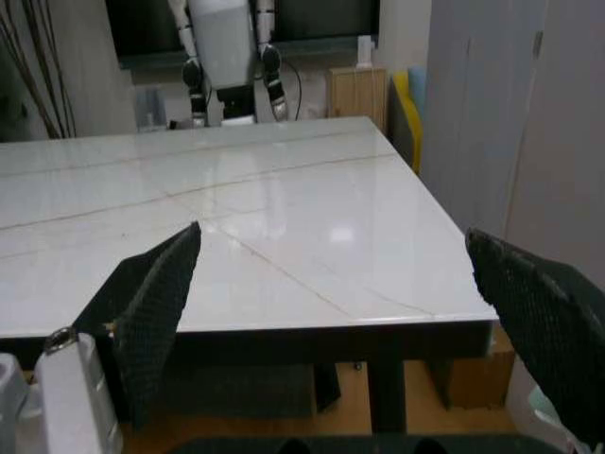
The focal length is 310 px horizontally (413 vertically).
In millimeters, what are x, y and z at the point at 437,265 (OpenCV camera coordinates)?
(139, 31, 311)

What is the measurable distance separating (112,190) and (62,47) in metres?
2.583

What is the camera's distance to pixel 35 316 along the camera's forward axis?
286 mm

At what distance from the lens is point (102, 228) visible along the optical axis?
42.9 cm

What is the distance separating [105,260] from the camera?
359 mm

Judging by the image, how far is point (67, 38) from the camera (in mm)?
2357

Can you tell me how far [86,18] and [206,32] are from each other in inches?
79.63

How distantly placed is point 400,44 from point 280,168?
2.113 metres

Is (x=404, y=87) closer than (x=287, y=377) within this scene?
No

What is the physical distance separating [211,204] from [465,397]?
103.4cm

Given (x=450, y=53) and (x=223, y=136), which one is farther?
(x=450, y=53)

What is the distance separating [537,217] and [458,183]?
46.3 centimetres

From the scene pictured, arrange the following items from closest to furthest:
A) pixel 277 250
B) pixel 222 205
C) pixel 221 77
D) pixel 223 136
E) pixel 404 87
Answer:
pixel 277 250, pixel 222 205, pixel 223 136, pixel 221 77, pixel 404 87

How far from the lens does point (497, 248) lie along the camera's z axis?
0.331ft

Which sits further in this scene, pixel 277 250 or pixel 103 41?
pixel 103 41

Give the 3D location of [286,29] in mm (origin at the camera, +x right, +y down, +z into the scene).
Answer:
(-99, -1044, 2173)

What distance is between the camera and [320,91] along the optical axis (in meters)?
2.435

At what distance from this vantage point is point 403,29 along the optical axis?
2271 millimetres

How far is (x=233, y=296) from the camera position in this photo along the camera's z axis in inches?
11.49

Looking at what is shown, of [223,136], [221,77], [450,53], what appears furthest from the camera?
[450,53]

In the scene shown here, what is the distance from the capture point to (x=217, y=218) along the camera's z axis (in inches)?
16.89

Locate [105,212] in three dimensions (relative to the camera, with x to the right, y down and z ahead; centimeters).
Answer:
(-30.7, -1.5, 47.4)

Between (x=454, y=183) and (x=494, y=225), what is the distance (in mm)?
321
